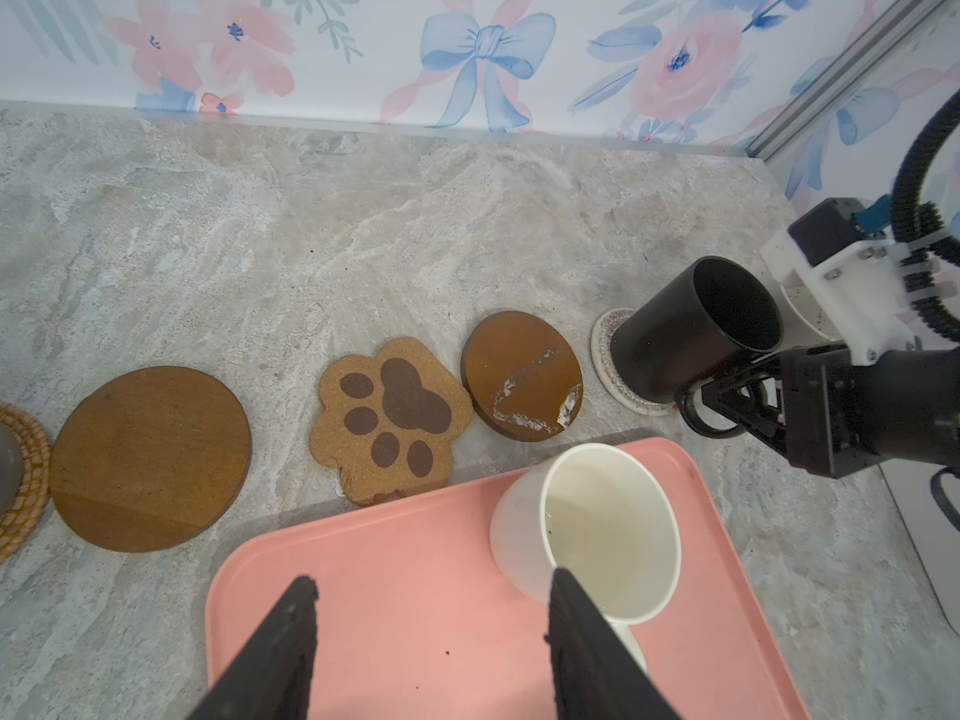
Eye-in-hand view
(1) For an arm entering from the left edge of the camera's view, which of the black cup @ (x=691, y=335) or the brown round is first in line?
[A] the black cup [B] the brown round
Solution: B
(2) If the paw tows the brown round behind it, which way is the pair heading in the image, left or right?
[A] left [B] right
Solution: B
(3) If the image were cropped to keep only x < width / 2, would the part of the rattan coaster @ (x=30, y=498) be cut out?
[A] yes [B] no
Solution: B
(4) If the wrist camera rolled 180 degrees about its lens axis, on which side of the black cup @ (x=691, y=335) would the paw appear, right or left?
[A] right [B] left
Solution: A
